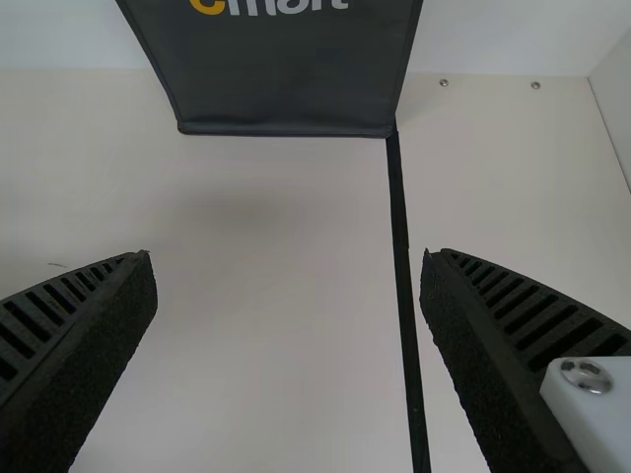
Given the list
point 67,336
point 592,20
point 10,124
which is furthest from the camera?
point 10,124

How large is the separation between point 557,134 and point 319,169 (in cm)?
34.1

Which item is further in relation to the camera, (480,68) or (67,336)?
(480,68)

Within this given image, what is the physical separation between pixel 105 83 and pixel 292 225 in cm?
37.1

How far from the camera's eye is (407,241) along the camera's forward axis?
1.552 feet

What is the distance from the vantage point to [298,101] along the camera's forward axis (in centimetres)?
48.9

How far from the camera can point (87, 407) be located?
0.08m

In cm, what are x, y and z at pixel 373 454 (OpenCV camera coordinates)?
(5.6, 21.5, 37.8)

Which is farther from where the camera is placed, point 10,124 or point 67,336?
point 10,124

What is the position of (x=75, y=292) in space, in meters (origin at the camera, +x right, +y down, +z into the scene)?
(-0.057, 0.013, 0.091)

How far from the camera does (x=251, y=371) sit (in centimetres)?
40.9

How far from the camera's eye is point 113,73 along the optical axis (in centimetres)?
58.5

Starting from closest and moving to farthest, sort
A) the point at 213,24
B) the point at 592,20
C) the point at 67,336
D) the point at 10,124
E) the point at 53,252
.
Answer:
the point at 67,336 < the point at 213,24 < the point at 53,252 < the point at 592,20 < the point at 10,124

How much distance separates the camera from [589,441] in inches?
2.18

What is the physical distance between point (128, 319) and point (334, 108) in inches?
17.59

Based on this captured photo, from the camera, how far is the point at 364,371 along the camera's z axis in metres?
0.41

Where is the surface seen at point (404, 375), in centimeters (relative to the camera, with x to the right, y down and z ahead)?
(9.4, 14.8, 40.9)

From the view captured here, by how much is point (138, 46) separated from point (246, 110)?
0.675ft

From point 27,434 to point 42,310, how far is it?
28 mm

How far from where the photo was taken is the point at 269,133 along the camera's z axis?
1.747 feet

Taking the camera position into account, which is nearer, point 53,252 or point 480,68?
point 53,252

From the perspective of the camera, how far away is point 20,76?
0.58 meters

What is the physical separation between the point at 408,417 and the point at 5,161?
60.1 cm
